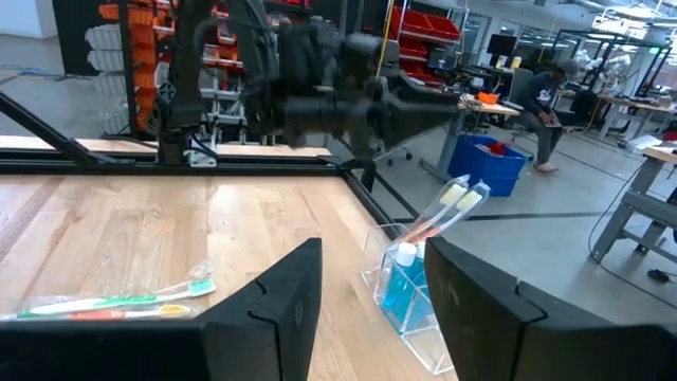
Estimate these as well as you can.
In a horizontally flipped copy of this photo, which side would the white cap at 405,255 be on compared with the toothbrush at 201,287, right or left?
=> left
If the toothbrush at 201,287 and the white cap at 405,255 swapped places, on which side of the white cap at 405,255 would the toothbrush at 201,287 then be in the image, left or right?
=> right
